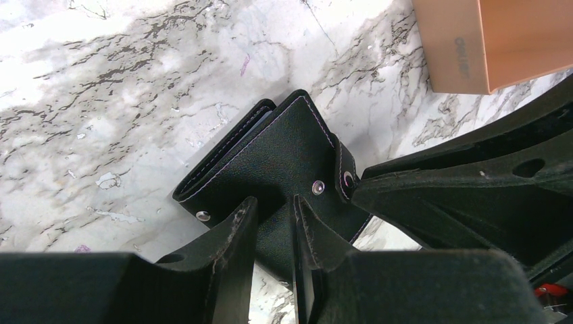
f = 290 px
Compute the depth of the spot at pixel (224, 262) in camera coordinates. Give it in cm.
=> Around 7.5 centimetres
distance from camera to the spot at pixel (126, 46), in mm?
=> Around 117 millimetres
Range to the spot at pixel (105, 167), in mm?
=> Around 123 millimetres
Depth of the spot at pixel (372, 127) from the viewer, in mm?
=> Around 210 millimetres
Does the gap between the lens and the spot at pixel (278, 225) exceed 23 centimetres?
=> No
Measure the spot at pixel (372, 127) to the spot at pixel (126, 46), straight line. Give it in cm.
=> Around 15.7 centimetres
